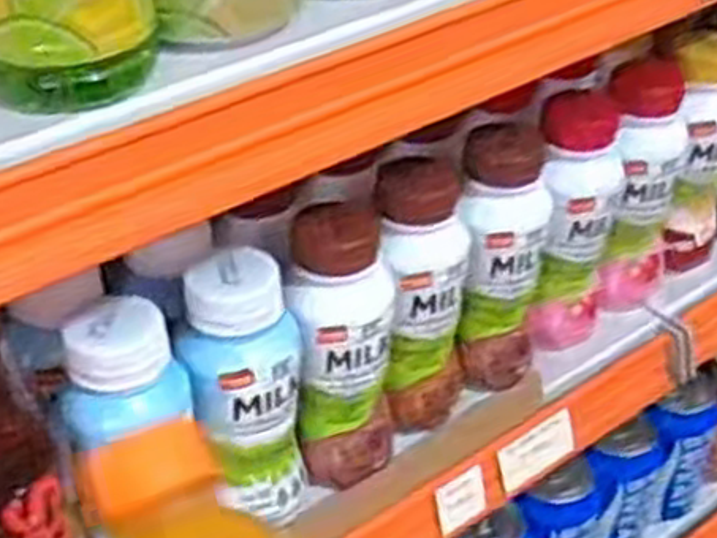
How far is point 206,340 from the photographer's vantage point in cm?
46.4

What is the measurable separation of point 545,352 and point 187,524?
39.8cm

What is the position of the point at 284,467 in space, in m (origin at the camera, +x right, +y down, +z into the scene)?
(-0.034, 0.092, 0.504)

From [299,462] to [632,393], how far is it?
0.249 metres

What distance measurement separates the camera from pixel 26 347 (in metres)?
0.466

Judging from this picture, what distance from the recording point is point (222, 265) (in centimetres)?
45.8

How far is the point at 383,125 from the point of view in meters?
0.468

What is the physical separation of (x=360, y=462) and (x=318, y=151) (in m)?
0.167

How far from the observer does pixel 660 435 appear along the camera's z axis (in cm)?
77.7

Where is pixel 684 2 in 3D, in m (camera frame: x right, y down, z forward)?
(0.142, -0.115, 0.491)

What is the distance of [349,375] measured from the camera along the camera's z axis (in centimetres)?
50.6

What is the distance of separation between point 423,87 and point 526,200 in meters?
0.112

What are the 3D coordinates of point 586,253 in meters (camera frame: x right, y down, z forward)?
(0.124, -0.008, 0.604)

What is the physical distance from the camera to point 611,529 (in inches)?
31.30

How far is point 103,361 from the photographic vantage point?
421 millimetres

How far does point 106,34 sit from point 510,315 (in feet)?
1.027

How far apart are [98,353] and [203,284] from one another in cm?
5.4

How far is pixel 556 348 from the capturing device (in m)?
0.624
